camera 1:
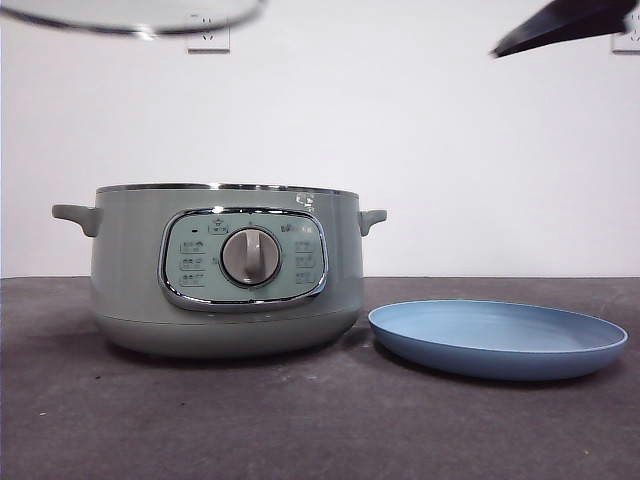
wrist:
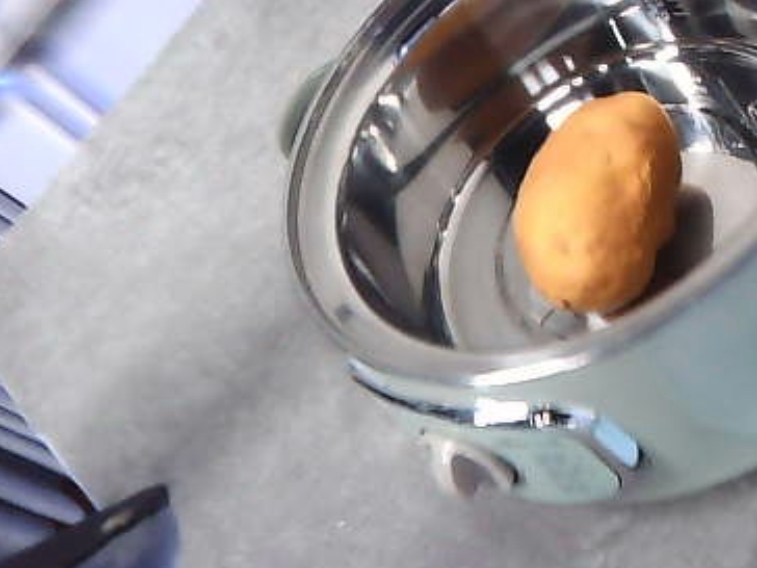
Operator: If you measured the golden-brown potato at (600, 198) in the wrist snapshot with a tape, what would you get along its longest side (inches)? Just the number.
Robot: 3.7
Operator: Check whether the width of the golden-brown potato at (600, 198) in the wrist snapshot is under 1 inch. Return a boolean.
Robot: False
